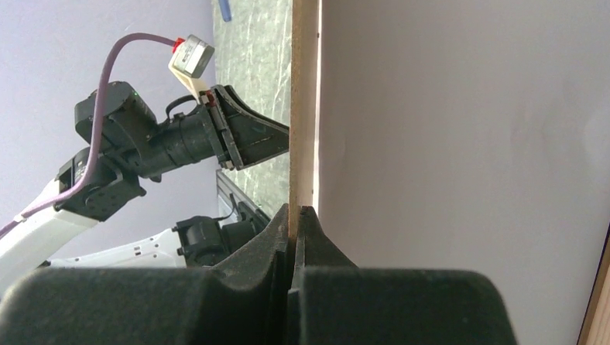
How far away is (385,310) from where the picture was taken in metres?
0.03

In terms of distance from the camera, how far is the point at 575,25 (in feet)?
0.56

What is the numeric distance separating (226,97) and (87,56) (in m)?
0.50

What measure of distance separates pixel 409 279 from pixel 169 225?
0.93 meters

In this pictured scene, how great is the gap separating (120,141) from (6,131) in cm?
48.0

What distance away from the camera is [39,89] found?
672 mm

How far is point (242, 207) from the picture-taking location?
0.71 meters

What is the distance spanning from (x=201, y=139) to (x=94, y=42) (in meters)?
0.49

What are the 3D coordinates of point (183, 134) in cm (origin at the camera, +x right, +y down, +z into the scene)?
(-14.2, -4.4, 39.4)

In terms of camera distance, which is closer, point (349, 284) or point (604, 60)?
point (349, 284)

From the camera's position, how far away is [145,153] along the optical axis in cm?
39.2

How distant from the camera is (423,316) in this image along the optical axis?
3.0 centimetres

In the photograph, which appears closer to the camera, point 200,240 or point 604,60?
point 604,60

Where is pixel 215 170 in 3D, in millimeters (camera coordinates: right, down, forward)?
(-240, -5, 906)

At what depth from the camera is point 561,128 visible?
182 millimetres

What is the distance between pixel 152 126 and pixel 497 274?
0.37m

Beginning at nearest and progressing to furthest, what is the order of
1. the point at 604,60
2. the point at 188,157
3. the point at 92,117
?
the point at 604,60 → the point at 92,117 → the point at 188,157

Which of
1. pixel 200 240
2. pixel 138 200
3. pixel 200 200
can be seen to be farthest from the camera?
pixel 200 200

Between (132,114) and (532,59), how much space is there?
1.202 feet

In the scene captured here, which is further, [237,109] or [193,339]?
[237,109]

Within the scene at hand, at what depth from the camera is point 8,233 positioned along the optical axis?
416 mm

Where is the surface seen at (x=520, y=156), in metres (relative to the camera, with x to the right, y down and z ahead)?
(0.131, -0.010, 0.200)

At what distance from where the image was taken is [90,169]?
383 millimetres
